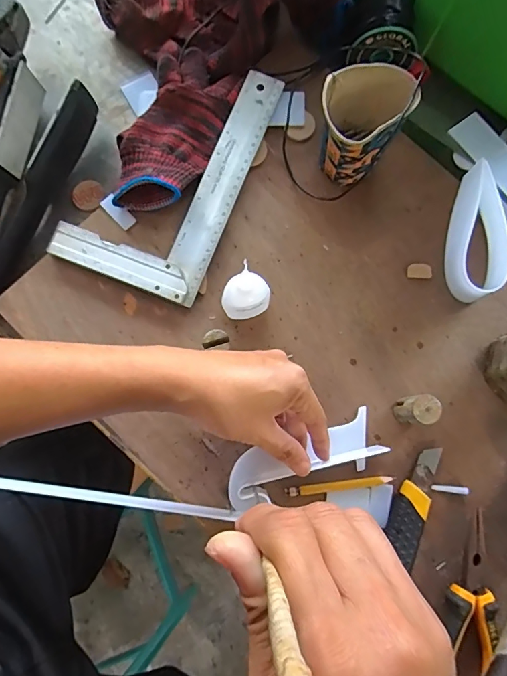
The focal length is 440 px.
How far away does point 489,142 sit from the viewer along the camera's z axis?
45.9cm

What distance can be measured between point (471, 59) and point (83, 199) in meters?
0.43

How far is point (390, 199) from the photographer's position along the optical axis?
1.487 ft

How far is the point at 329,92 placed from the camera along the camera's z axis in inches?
15.15

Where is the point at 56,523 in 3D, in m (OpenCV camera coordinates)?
(-0.203, 0.191, 0.455)

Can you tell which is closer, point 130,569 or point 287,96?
point 287,96

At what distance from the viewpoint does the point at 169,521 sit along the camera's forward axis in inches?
44.11

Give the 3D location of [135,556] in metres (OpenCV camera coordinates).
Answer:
(-0.295, 0.545, 1.105)

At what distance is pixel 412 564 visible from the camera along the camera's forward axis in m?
0.39

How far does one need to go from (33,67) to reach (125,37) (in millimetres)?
109

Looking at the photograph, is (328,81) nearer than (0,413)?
No

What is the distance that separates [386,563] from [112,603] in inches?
45.07

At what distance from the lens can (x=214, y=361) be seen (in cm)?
32.5

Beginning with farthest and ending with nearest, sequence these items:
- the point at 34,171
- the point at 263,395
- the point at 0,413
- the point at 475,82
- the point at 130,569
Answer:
the point at 130,569 → the point at 475,82 → the point at 34,171 → the point at 263,395 → the point at 0,413

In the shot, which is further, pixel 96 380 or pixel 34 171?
pixel 34 171

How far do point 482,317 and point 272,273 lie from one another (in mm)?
211

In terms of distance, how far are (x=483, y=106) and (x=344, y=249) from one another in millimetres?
225

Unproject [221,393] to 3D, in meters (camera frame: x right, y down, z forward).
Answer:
(-0.022, 0.039, 0.308)

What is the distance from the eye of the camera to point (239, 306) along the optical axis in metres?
0.39

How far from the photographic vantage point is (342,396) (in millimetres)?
422

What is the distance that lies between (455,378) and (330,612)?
335 mm

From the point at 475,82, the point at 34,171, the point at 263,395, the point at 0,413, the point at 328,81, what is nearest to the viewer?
the point at 0,413

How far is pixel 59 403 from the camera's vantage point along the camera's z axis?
0.27 metres
